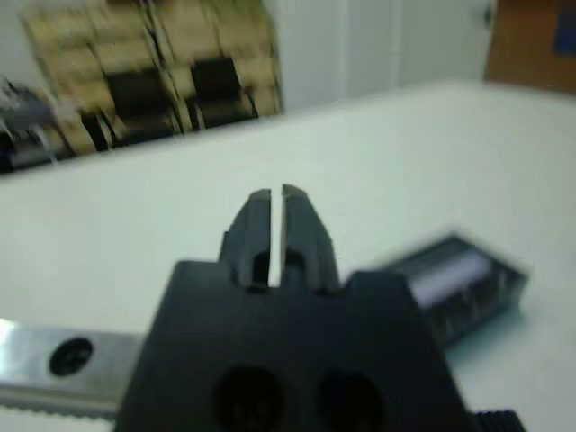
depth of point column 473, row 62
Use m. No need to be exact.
2.18

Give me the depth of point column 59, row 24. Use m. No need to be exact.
2.17

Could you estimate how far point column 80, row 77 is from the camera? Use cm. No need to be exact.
238

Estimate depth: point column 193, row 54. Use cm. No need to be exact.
247

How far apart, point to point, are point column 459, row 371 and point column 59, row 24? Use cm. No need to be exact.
325

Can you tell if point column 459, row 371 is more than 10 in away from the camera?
nope

